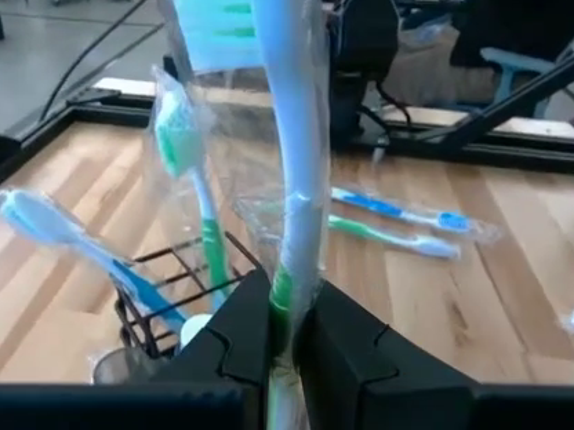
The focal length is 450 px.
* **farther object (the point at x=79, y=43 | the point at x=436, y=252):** The point at x=79, y=43.
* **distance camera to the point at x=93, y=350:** 301 millimetres.
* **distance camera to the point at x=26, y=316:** 318 millimetres.
